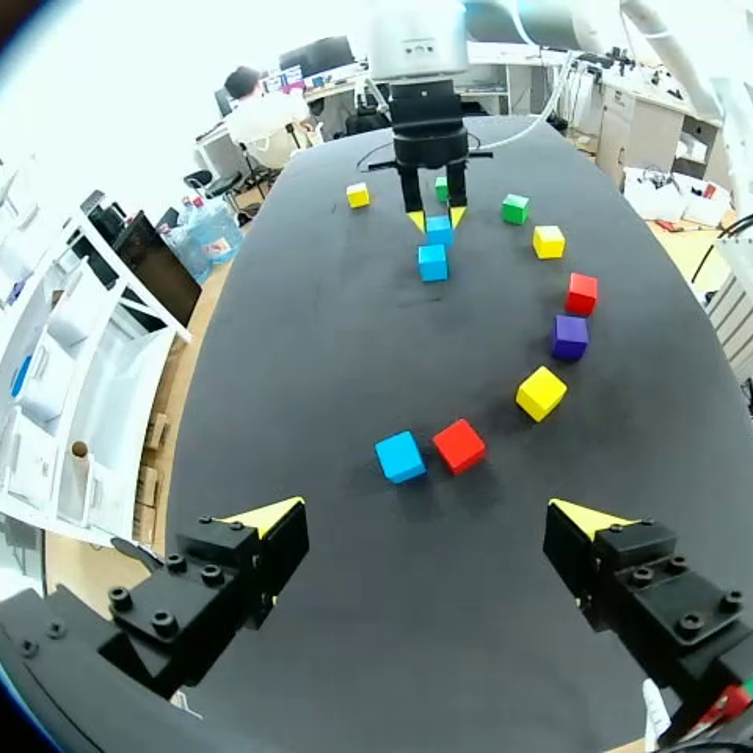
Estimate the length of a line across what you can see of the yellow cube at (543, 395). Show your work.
Physical size ≈ 3.3 cm
Endpoints: (527, 379), (555, 407)
Apparent size = √((555 - 527)² + (407 - 379)²) = 40 px
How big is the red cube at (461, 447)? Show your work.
Physical size ≈ 3.6 cm
Endpoints: (447, 427), (472, 464)
Apparent size = √((472 - 447)² + (464 - 427)²) = 45 px
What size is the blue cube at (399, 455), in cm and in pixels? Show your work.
Physical size ≈ 3.6 cm
Endpoints: (391, 436), (408, 478)
Apparent size = √((408 - 391)² + (478 - 436)²) = 45 px
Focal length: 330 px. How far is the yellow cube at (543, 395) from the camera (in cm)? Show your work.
Depth = focal length × physical size / apparent size = 330 × 3.3 / 40 = 27.2 cm
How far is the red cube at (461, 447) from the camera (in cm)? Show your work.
Depth = focal length × physical size / apparent size = 330 × 3.6 / 45 = 26.4 cm
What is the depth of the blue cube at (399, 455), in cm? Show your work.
Depth = focal length × physical size / apparent size = 330 × 3.6 / 45 = 26.4 cm
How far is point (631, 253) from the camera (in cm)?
36.3
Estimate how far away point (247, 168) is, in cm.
208.4
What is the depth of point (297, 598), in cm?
23.0
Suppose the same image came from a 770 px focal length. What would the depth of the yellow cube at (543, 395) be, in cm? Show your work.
Depth = focal length × physical size / apparent size = 770 × 3.3 / 40 = 63.5 cm
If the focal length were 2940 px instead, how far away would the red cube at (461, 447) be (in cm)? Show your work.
Depth = focal length × physical size / apparent size = 2940 × 3.6 / 45 = 235.2 cm
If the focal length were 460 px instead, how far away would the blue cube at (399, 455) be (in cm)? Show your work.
Depth = focal length × physical size / apparent size = 460 × 3.6 / 45 = 36.8 cm
